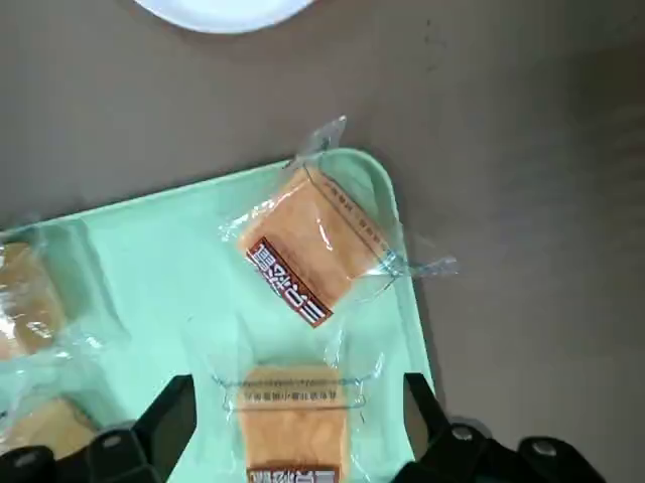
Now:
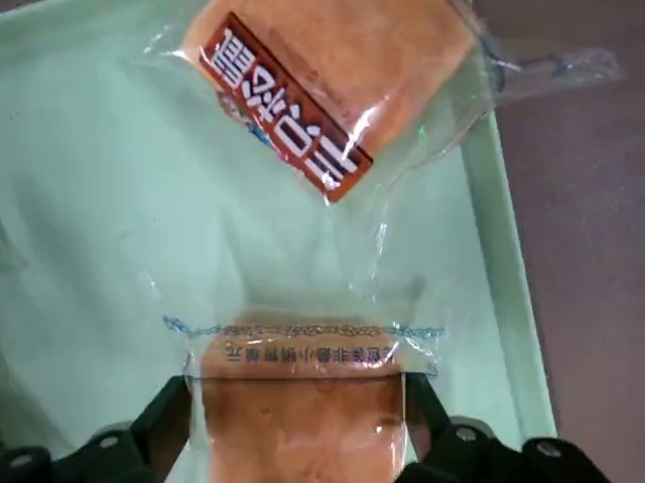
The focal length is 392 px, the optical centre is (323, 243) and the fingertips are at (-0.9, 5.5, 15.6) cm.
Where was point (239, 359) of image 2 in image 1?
[254, 400]
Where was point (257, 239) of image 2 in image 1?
[265, 326]
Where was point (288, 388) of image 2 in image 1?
[282, 413]
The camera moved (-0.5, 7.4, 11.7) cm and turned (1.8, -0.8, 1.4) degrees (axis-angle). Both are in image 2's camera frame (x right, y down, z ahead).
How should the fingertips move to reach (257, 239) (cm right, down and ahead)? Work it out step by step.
Match in image 1: (265, 326)
Lens distortion: small
Without the rotation = (265, 326) rotated by (-1.8, 0.8, -1.4) degrees = (272, 340)
Shift in y = 340 - 239 = 101 px
Pixels from centre = 340 - 243 = 97 px
Depth = (focal length * move down - pixels from centre * move ahead) / shift = (392 * 7.4 - 97 * 11.7) / 101 = (2900.8 - 1134.9) / 101 = 1765.9 / 101 = 17.5 cm
Right of the camera = (x - centre x) * depth / focal length = (257 - 323) * 17.5 / 392 = -2.9 cm
Down from the camera = (y - centre y) * depth / focal length = (239 - 243) * 17.5 / 392 = -0.2 cm
From the fingertips = (right, down, depth) - fingertips = (-2.9, -0.2, 17.5) - (-0.9, 5.5, 15.6) = (-2.0, -5.7, 1.9) cm
Would closing now pinch that exact spot? no
